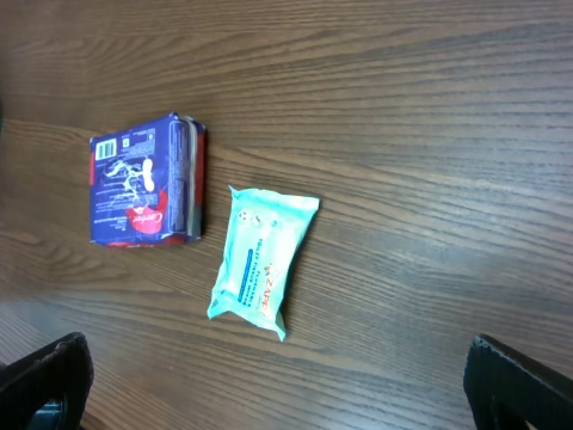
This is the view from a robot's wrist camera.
Question: Which is at less depth: point (387, 345) or point (108, 169)?
Answer: point (387, 345)

Question: What's the camera depth reading for point (230, 373) (mm)?
Answer: 381

Question: What's the distance from my viewpoint to point (466, 250) (mm)?
Answer: 296

Question: Estimate the distance between the camera and point (178, 109). Answer in mm.
Answer: 435

